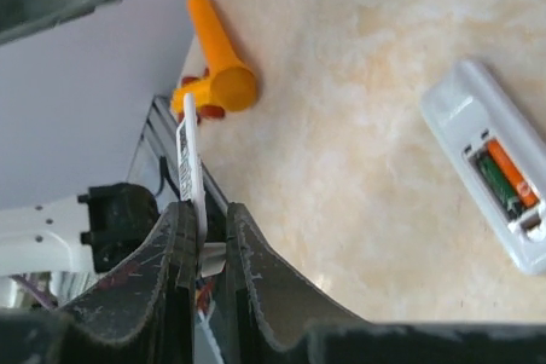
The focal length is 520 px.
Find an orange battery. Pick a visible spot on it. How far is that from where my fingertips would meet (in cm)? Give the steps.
Where the fingertips would meet: at (210, 212), depth: about 14.9 cm
Orange battery: at (497, 151), depth: about 29.3 cm
Ahead = object depth - fingertip depth = 29.3 - 14.9 = 14.4 cm
Right of the fingertips: about 15.8 cm
Down from the fingertips: about -1.4 cm
Total distance = sqrt(ahead^2 + right^2 + down^2) = sqrt(14.4^2 + 15.8^2 + (-1.4)^2) = 21.4 cm
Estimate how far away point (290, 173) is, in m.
0.493
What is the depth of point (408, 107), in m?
0.379
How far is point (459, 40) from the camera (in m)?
0.348
